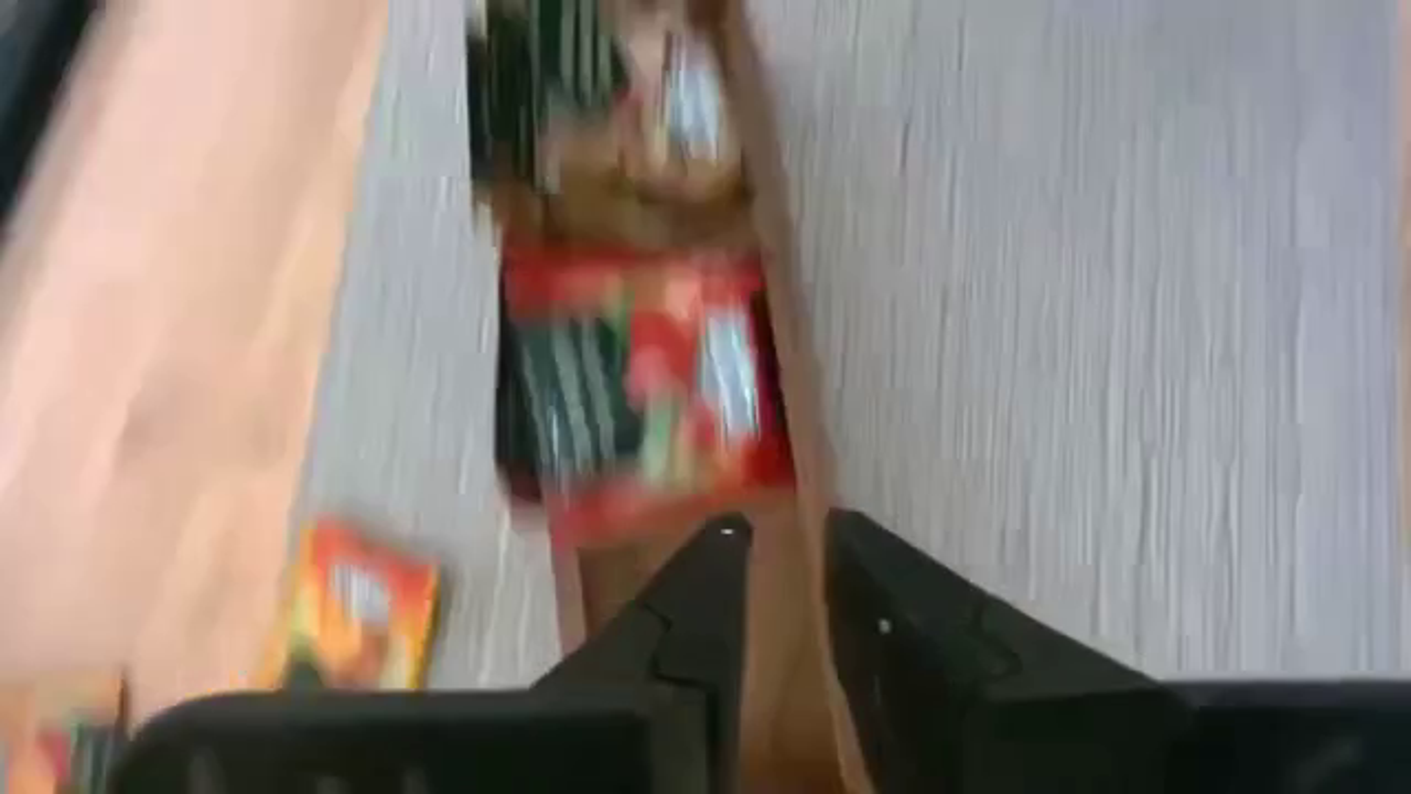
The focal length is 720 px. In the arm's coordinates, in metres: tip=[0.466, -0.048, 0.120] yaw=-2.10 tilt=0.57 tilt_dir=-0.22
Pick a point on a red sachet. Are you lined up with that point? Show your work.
Red sachet: pixel (638, 387)
Spot straight below the gripper: (818, 536)
Offset right in the image ≈ -0.040 m
Offset up in the image ≈ 0.035 m
Image right, in the arm's axes = (cos(yaw), sin(yaw)) = (cos(-2.10), sin(-2.10)) = (-0.505, -0.863)
Image up, in the arm's axes = (-sin(yaw), cos(yaw)) = (0.863, -0.505)
Move = offset right * image right + offset up * image up = -0.040 * (-0.505, -0.863) + 0.035 * (0.863, -0.505) = (0.050, 0.017) m
New position = tip + move = (0.466, -0.048) + (0.050, 0.017) = (0.516, -0.031) m
Length of the move = sqrt(0.050^2 + 0.017^2) = 0.053 m
Lined up (within 0.02 m)? 0.053 >= 0.02, so no
